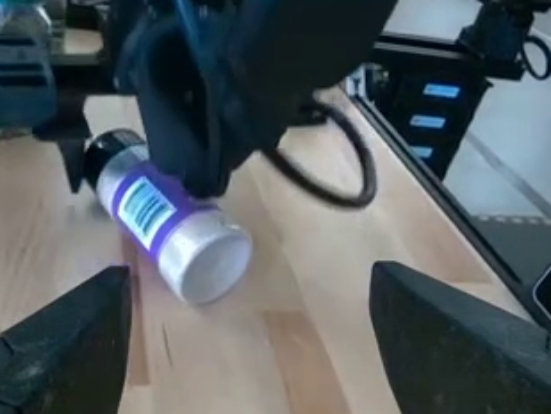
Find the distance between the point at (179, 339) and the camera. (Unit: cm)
Its depth is about 27.8 cm.

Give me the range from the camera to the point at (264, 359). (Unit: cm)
About 28.2 cm.

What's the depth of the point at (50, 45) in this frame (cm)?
I'd estimate 36.6 cm.

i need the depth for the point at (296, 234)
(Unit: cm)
Roughly 37.5 cm from the viewpoint.

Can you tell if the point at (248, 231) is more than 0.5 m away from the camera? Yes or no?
No

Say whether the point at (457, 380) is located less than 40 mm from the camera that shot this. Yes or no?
No

